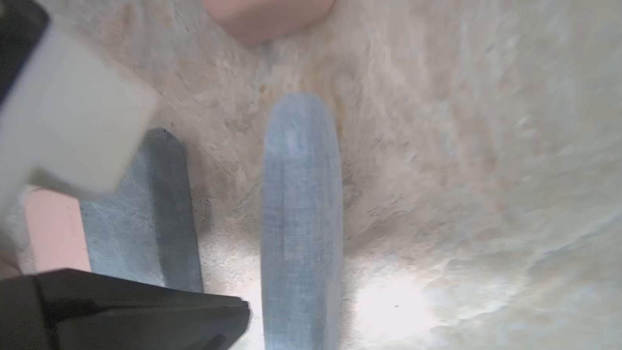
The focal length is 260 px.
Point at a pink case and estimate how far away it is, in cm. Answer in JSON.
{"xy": [262, 5], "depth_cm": 13.1}
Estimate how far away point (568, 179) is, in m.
0.126
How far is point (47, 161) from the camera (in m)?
0.068
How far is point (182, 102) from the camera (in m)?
0.188
